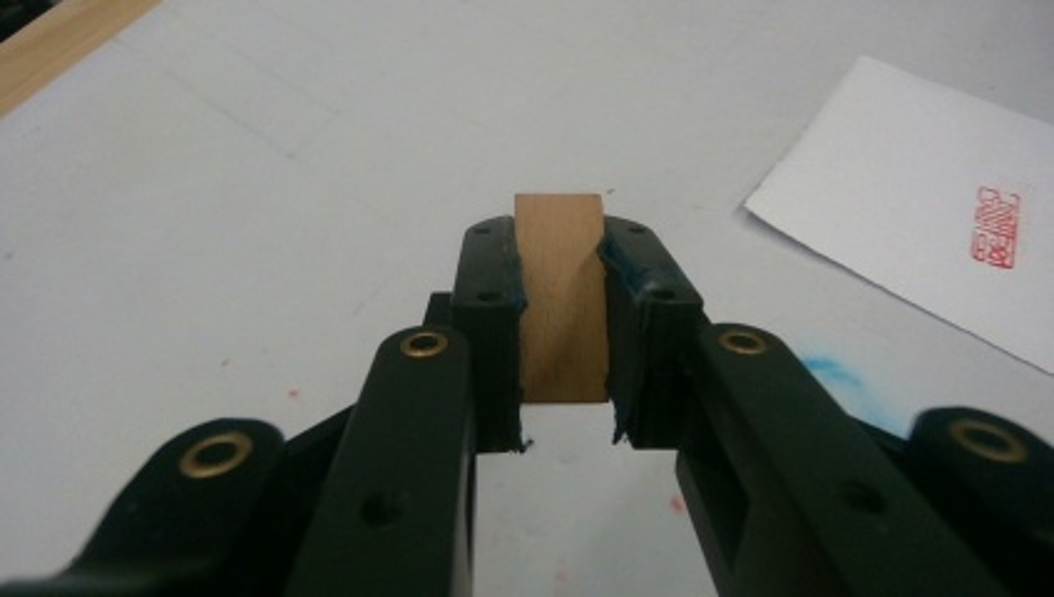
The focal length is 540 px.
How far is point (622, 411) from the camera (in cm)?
9.2
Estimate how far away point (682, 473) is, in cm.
8.6
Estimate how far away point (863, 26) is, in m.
0.237
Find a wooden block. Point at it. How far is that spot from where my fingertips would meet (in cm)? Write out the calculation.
Where the fingertips would meet: pixel (551, 275), depth ≈ 10.8 cm
Wooden block: pixel (565, 297), depth ≈ 10.1 cm
Ahead = object depth - fingertip depth = 10.1 - 10.8 = -0.7 cm
Right of the fingertips ≈ 0.2 cm
Down from the fingertips ≈ 0.4 cm
Distance = sqrt(ahead^2 + right^2 + down^2) = sqrt((-0.7)^2 + 0.2^2 + 0.4^2) = 0.8 cm
